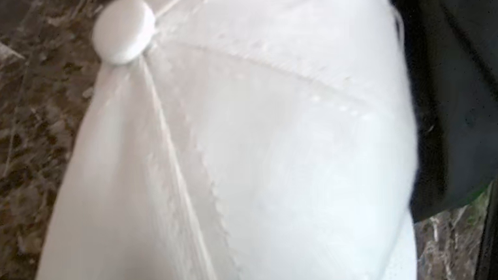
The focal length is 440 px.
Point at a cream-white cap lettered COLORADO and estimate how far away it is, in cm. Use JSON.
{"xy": [232, 200], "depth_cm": 8.1}
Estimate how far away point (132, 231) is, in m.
0.080
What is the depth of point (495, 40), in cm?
22.0
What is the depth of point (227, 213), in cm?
8.0
